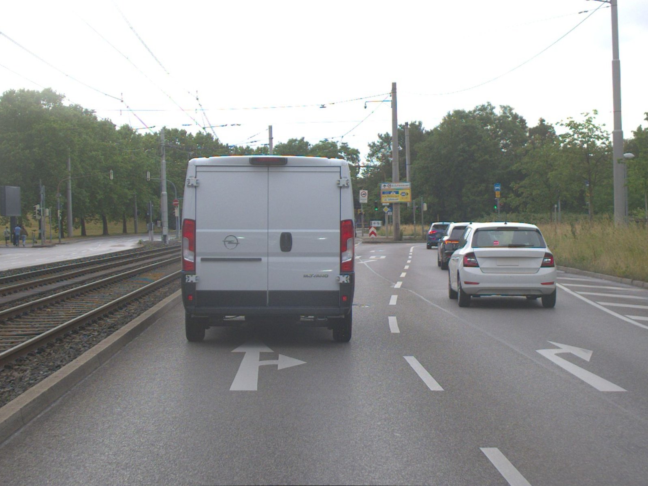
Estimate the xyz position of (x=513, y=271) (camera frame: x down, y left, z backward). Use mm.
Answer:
(453, -3086, -22650)

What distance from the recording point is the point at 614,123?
65.3m

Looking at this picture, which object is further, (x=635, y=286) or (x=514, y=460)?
(x=635, y=286)

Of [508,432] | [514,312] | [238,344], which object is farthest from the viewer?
[514,312]

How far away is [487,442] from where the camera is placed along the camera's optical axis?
31.0ft

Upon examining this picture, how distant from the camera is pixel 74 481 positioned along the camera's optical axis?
7939 mm

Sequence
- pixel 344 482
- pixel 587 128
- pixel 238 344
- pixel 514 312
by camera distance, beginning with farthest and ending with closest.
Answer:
pixel 587 128 > pixel 514 312 > pixel 238 344 > pixel 344 482

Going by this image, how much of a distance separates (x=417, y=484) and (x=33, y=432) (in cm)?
302

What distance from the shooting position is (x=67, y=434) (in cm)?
952

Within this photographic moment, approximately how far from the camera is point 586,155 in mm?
66073

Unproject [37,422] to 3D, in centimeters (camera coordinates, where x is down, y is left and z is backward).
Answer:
(129, 208, -1003)

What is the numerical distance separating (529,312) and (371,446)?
1365 cm

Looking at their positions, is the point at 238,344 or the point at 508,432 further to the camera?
the point at 238,344

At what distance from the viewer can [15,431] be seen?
9325mm

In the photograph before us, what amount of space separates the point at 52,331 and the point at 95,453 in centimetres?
1042

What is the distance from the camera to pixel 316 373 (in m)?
13.6

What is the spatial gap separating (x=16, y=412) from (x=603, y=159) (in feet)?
196

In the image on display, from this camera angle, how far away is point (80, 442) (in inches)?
368

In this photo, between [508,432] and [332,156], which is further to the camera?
[332,156]

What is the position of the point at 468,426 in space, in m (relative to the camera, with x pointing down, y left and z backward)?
(1.33, -1.06, -10.19)

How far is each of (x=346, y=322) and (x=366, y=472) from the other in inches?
287

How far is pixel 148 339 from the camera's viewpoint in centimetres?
1705

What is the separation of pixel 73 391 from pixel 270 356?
12.2 ft
